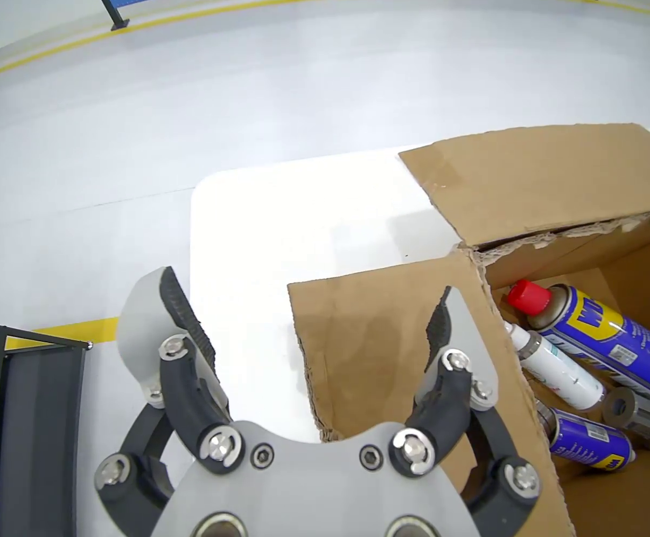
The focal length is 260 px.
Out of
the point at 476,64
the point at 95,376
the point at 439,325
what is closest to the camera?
the point at 439,325

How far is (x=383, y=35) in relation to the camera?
5.626 feet

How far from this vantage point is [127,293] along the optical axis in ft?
3.363

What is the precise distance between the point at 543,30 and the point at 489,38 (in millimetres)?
539

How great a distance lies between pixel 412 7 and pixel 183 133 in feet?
6.339

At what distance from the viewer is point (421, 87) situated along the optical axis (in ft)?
4.959

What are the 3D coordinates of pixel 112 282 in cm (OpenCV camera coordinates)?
(-91.6, 6.0, 104.1)

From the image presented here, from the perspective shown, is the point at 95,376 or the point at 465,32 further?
the point at 465,32

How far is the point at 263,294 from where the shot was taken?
319mm

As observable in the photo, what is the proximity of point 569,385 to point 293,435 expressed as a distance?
28.9 cm

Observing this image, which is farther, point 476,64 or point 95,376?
point 476,64

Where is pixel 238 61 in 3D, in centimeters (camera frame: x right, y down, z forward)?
(-55.7, -133.7, 161.4)

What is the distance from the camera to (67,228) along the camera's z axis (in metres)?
1.143

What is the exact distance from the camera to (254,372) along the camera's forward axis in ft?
0.932

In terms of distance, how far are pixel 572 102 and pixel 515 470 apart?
7.500ft

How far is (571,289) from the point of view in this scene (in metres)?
0.270

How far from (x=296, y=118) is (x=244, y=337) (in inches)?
56.45

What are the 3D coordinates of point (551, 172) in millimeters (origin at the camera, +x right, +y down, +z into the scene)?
(180, -76, 204)

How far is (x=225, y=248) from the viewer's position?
0.341 meters

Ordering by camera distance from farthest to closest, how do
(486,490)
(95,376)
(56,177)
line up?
(56,177) → (95,376) → (486,490)

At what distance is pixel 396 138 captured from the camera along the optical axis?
4.450 feet

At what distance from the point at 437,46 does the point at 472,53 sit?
22.9 cm

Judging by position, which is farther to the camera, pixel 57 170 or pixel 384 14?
pixel 384 14
